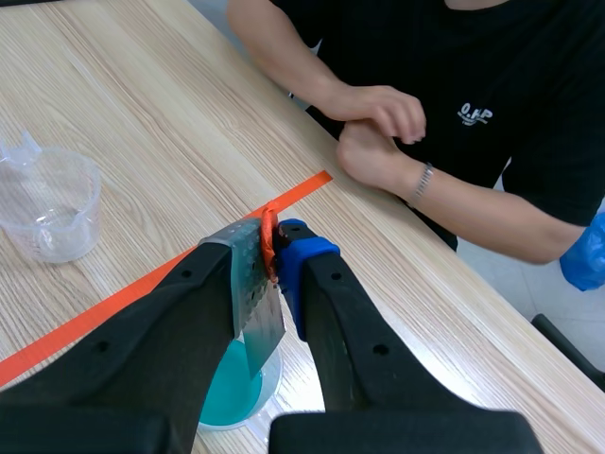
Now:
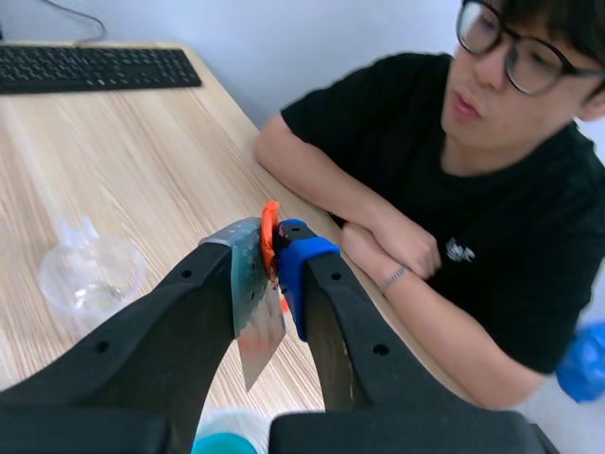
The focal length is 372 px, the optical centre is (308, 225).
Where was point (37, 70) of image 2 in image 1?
out of view
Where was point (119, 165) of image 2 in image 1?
[65, 82]
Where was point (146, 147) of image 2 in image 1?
[94, 60]
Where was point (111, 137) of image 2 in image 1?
[50, 53]
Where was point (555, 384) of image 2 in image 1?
[560, 277]
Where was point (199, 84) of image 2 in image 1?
out of view
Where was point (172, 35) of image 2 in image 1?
out of view
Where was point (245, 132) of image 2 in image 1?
[204, 34]
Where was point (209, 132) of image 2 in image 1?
[164, 39]
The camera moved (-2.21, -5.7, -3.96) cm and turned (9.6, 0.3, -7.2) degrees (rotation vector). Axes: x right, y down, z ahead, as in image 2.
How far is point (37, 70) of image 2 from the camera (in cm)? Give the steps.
Same point in image 1: out of view, so can't triangulate
Estimated depth ~ 61.2 cm
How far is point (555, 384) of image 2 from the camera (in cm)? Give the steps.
Same point in image 1: (560, 277)
Lens distortion: small
With the camera's turn undone = (560, 277) rotated by (-9.6, -0.3, 7.2) degrees = (556, 375)
Disparity in y = 375 - 384 = -9 px, too small to triangulate
Estimated depth ~ 157.1 cm
